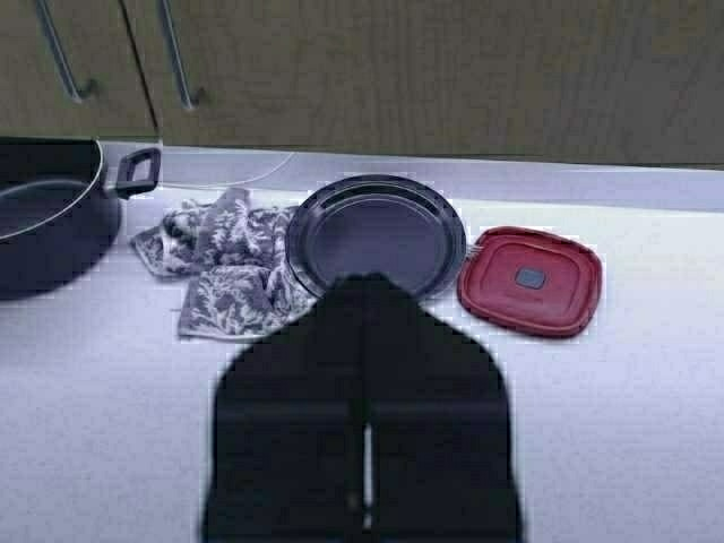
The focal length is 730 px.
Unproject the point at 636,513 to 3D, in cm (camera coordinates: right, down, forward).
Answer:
(21.5, 22.9, 64.7)

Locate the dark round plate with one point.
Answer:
[376, 232]

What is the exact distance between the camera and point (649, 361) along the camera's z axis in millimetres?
764

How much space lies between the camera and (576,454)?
68.8 centimetres

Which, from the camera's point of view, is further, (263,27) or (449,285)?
(449,285)

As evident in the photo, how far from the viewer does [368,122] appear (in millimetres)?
484

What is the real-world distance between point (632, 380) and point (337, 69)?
473mm

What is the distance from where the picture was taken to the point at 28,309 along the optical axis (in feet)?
2.69

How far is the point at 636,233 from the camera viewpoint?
2.954 ft

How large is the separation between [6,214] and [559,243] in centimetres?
70.5

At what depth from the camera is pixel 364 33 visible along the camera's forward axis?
0.44 metres

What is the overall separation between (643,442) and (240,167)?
58.3 cm

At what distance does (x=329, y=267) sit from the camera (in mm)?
851

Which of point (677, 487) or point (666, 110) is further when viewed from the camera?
point (677, 487)

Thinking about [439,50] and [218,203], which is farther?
[218,203]

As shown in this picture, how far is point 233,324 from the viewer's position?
2.609ft

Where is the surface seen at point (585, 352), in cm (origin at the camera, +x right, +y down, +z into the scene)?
(20.2, 10.2, 77.2)

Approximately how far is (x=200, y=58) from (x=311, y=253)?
1.388 ft
